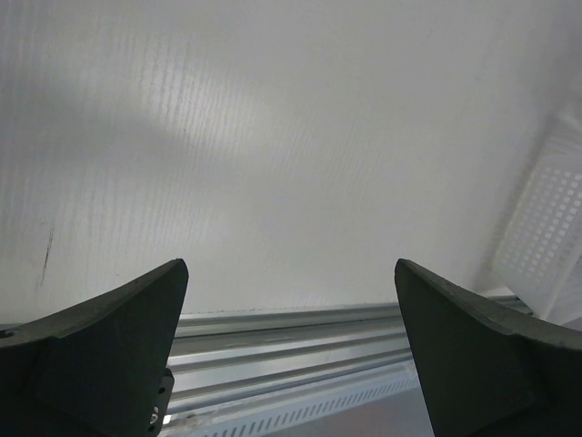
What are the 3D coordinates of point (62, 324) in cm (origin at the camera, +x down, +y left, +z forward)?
(2.2, 5.2, 7.9)

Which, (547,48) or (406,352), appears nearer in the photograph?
(547,48)

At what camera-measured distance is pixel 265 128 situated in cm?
24.9

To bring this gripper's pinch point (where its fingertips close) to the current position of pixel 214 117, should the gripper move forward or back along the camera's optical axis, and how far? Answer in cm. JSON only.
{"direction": "forward", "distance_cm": 7.7}

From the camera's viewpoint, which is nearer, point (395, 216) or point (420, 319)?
point (420, 319)

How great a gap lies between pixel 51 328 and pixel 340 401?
17.83 inches

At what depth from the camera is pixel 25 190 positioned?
0.187 metres

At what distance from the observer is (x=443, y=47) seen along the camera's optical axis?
312 mm

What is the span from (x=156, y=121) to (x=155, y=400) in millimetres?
153

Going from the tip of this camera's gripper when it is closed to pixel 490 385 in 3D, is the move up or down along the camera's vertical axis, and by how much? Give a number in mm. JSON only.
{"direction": "down", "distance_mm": 18}

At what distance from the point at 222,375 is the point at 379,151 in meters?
0.248

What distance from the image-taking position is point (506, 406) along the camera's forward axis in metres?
0.071

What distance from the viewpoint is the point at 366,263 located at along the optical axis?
377 mm

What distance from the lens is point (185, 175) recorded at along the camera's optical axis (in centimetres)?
23.1

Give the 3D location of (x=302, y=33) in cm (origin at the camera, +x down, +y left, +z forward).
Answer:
(-12.7, -0.6, 23.5)

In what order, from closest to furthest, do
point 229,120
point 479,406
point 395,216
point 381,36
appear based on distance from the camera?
point 479,406 → point 229,120 → point 381,36 → point 395,216

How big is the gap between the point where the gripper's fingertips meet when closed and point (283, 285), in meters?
0.176

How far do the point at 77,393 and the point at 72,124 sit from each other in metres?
0.159

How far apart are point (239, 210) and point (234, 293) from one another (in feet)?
0.242

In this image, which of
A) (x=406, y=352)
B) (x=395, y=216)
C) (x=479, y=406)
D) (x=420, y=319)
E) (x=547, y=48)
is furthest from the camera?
(x=406, y=352)

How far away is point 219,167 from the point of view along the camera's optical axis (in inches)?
9.51

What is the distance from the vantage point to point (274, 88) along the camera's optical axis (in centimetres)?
24.0

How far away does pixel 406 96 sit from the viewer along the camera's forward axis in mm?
311

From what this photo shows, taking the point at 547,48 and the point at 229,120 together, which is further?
the point at 547,48

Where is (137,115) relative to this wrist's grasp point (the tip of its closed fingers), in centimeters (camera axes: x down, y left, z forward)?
(-7.9, 8.6, 5.2)

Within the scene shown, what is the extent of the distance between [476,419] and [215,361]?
0.267 m

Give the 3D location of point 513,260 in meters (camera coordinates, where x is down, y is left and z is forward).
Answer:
(0.054, -0.325, 0.521)
